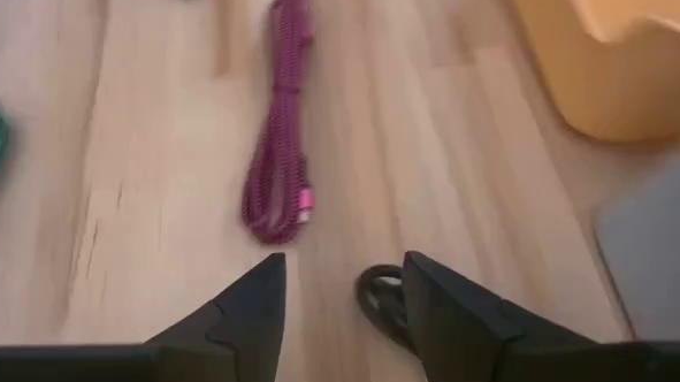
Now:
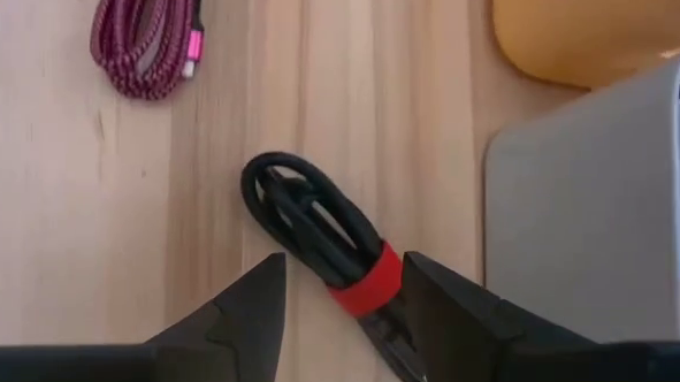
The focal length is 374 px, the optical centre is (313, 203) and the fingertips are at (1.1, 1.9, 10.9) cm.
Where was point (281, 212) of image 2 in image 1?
[395, 316]
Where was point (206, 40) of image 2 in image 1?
[316, 193]
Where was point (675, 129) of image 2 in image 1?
out of view
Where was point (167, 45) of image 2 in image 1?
[287, 204]
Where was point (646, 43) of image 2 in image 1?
out of view
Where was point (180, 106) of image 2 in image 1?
[303, 244]
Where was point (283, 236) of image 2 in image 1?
[398, 336]
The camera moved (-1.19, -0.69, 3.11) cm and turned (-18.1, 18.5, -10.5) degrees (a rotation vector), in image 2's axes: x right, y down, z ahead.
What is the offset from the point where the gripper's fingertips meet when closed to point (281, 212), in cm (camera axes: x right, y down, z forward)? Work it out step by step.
Same point in image 1: (395, 316)
Lens distortion: small
With the camera's turn undone = (395, 316) rotated by (18.1, -18.5, 10.5) degrees = (261, 195)
Disparity in x = 261 - 281 = -20 px
Pixels from centre = 261 - 313 = -52 px
Depth = (focal length · move right - pixels from centre · move ahead) / disparity = (374 · (-1.19) - (-52) · 3.11) / (-20) = (-445.06 - (-161.72)) / (-20) = -283.34 / (-20) = 14.2 cm
Right of the camera = (x - centre x) · depth / focal length = (281 - 313) · 14.2 / 374 = -1.2 cm
Down from the camera = (y - centre y) · depth / focal length = (212 - 203) · 14.2 / 374 = 0.3 cm
From the fingertips = (right, down, depth) - fingertips = (-1.2, 0.3, 14.2) - (1.1, 1.9, 10.9) = (-2.3, -1.6, 3.3) cm
Between the fingers? no
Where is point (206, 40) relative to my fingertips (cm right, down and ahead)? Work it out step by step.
Same point in image 1: (316, 193)
Lens distortion: small, but there's too little parallax to triangulate reliably
Depth ≈ 14.7 cm
Right of the camera = (x - centre x) · depth / focal length = (206 - 313) · 14.7 / 374 = -4.2 cm
Down from the camera = (y - centre y) · depth / focal length = (40 - 203) · 14.7 / 374 = -6.4 cm
From the fingertips = (right, down, depth) - fingertips = (-4.2, -6.4, 14.7) - (1.1, 1.9, 10.9) = (-5.3, -8.3, 3.8) cm
Between the fingers? no
